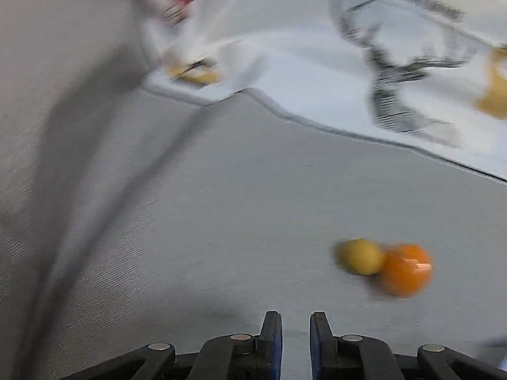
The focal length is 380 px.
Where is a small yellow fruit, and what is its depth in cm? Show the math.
Position in the image: (359, 255)
Edge pixels: (339, 249), (383, 264)
Apparent size = √((383 − 339)² + (264 − 249)²) = 46 px
Real size ≈ 3.4 cm
Depth = focal length × real size ÷ apparent size = 380 × 3.4 ÷ 46 = 28.1 cm
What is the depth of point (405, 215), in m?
0.324
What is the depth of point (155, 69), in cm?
30.7
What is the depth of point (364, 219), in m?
0.308
